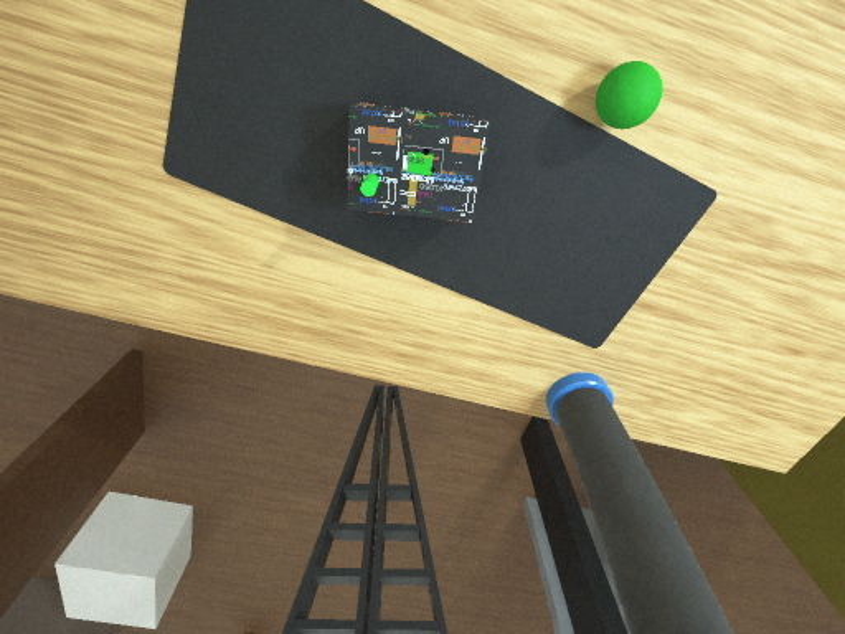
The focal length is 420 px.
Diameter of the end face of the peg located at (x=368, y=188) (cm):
1.3 cm
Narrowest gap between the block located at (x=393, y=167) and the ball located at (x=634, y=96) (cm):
10.5 cm
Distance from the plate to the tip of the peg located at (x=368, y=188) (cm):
3.4 cm
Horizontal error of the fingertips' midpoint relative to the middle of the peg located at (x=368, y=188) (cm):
3.5 cm
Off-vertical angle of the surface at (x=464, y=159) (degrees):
90°
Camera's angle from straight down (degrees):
30°
